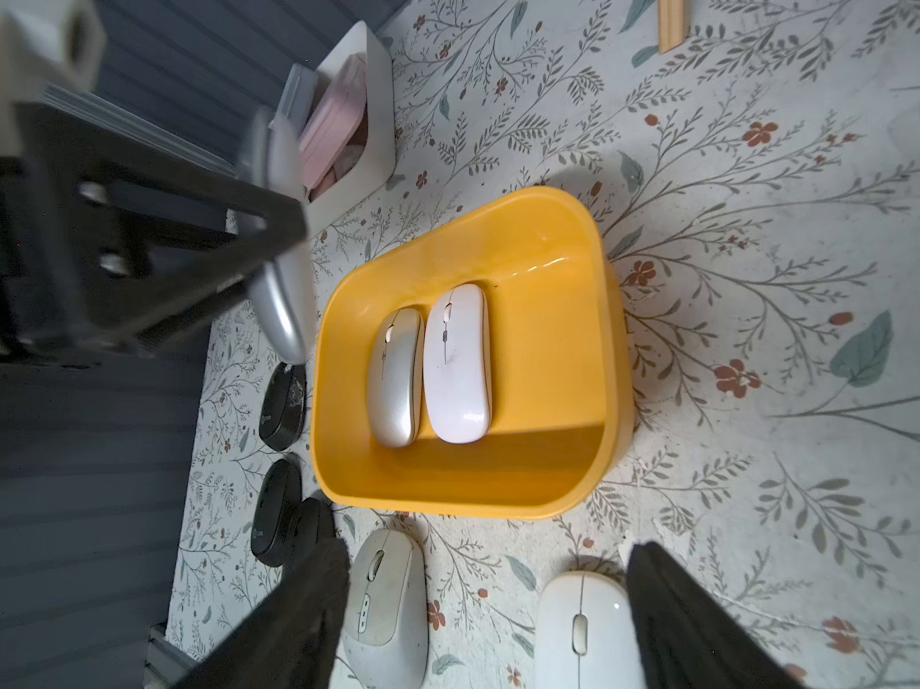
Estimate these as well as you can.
Is the glossy white mouse @ (456, 342) positioned to the left or right of the gripper in this frame?

left

In a straight line, how far is the grey mouse @ (394, 381) from the fingertips (mm)?

240

How far ahead of the fingertips, in the direction they point, is the glossy white mouse @ (456, 342) (mm)?

193

